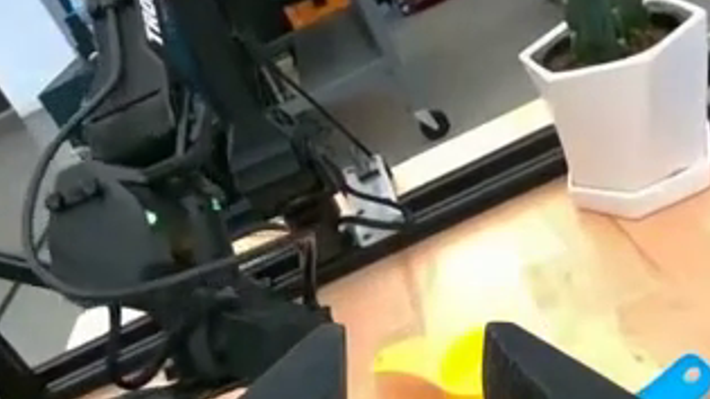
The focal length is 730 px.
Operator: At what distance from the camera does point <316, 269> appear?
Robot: Roughly 73.0 centimeters
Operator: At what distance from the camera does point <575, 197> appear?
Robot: Roughly 64.7 centimeters
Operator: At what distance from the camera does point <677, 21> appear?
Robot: Roughly 57.5 centimeters
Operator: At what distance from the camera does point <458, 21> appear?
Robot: Roughly 402.6 centimeters
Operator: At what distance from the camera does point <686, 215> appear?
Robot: Roughly 58.4 centimeters
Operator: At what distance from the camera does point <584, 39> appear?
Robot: Roughly 57.3 centimeters
